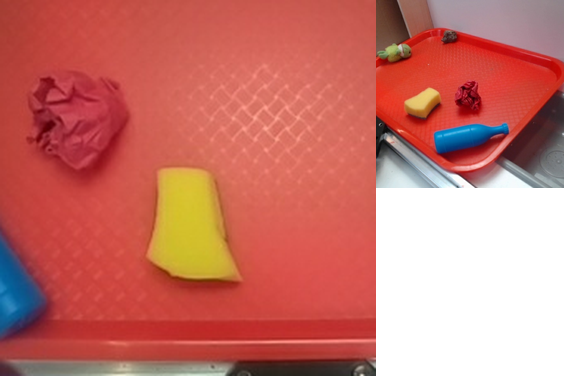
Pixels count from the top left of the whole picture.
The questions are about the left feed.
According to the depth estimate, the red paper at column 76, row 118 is 25 cm from the camera.
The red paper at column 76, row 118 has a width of 4 cm.
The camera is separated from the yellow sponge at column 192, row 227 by 26 cm.
